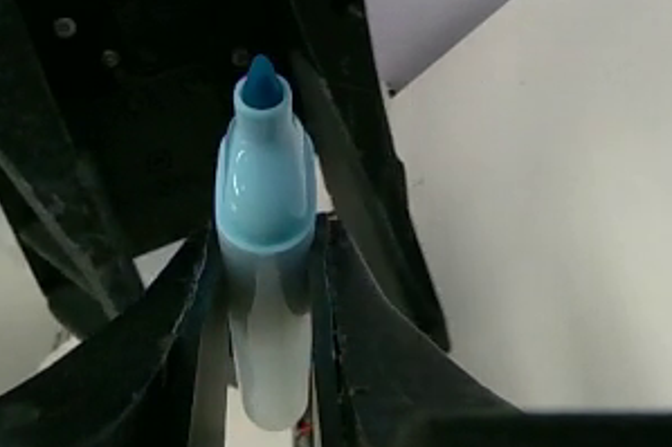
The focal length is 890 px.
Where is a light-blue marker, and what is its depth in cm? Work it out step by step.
Pixel: (268, 156)
Edges: (221, 243), (309, 243)
Size in the image = 309 - 221 = 88 px
Actual size ≈ 1.2 cm
Distance from the camera = focal length × actual size / size in the image = 890 × 1.2 / 88 = 12.1 cm
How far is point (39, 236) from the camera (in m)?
0.219
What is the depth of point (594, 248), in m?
0.494
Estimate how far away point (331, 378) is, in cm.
8.5
